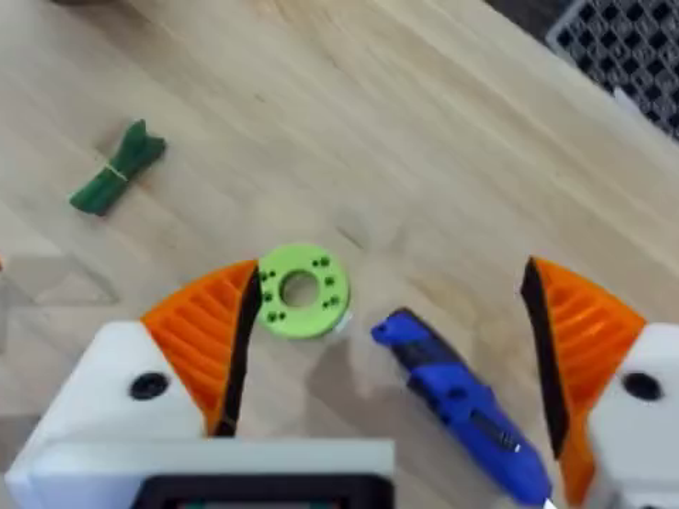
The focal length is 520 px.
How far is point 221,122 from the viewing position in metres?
0.54

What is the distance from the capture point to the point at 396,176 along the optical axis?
524 mm

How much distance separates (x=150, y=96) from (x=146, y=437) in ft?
1.54

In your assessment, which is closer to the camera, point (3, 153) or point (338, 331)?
point (338, 331)

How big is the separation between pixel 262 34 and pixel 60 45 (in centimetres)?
20.5

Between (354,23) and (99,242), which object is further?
(354,23)

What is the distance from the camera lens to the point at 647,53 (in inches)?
42.79

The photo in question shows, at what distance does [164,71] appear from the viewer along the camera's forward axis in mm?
550

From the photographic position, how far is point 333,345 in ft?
1.59

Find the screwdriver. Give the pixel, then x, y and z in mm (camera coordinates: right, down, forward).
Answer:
(460, 403), at (103, 126, 432)

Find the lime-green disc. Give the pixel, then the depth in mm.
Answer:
[302, 289], 491 mm

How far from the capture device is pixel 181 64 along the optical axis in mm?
552

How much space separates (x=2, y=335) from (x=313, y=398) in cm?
28.0

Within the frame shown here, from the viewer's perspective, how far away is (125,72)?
548 millimetres

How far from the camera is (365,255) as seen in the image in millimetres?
504

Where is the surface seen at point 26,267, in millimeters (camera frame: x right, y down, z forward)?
(-285, 12, 500)

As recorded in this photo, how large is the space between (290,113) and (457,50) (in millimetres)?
199

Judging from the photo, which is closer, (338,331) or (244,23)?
(338,331)

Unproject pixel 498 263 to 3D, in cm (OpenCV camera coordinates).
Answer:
(15.8, 0.9, 50.3)
